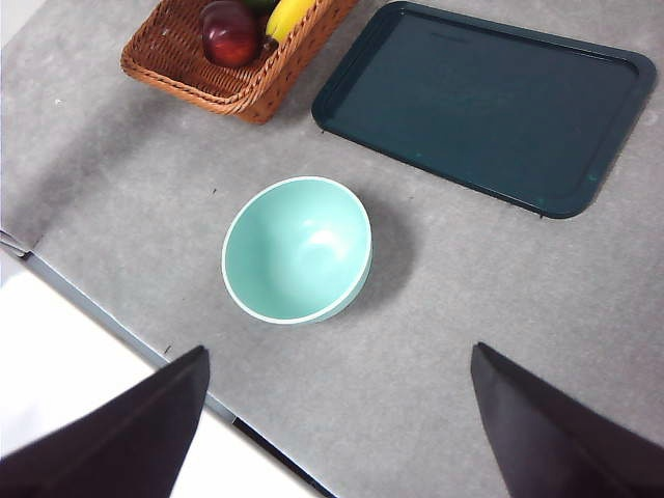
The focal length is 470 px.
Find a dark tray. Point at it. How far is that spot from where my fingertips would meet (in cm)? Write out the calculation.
Where the fingertips would meet: pixel (344, 360), depth ≈ 12.3 cm
Dark tray: pixel (488, 99), depth ≈ 41.2 cm
Forward = object depth − fingertip depth = 41.2 − 12.3 = 28.9 cm
Right of the fingertips ≈ 12.9 cm
Down from the fingertips ≈ -16.0 cm
Distance = √(forward² + right² + down²) = √(28.9² + 12.9² + (-16.0)²) = 35.5 cm
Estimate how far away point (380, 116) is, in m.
0.439
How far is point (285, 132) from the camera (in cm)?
46.9
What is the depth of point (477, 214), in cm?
37.6
